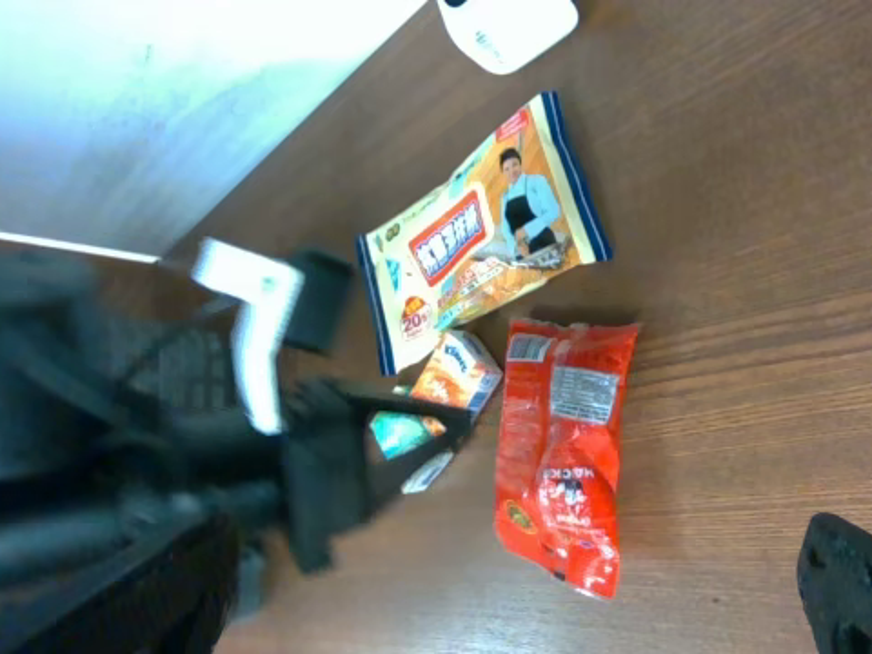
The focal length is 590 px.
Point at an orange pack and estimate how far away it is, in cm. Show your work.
Position in the image: (567, 362)
Edge pixels: (553, 573), (571, 328)
Apparent span = sqrt((571 - 553)**2 + (573 - 328)**2) = 246 px
True span ~ 15.7 cm
Depth = focal length * true span / apparent span = 590 * 15.7 / 246 = 37.7 cm
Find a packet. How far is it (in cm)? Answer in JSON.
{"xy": [504, 227], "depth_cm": 41.9}
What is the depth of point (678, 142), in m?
0.372
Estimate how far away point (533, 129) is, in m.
0.428
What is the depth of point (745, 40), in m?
0.349
